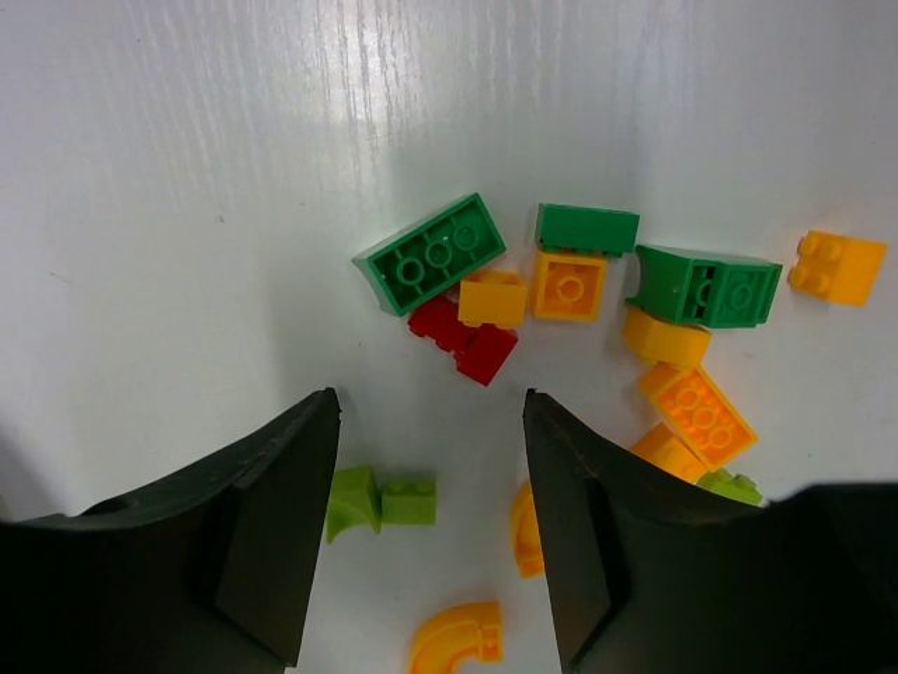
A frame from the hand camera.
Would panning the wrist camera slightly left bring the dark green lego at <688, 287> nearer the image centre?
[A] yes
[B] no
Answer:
B
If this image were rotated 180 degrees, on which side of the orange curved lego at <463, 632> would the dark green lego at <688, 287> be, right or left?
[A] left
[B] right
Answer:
A
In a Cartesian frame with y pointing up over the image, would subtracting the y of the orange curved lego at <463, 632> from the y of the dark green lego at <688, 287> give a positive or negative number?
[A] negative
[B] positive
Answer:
B
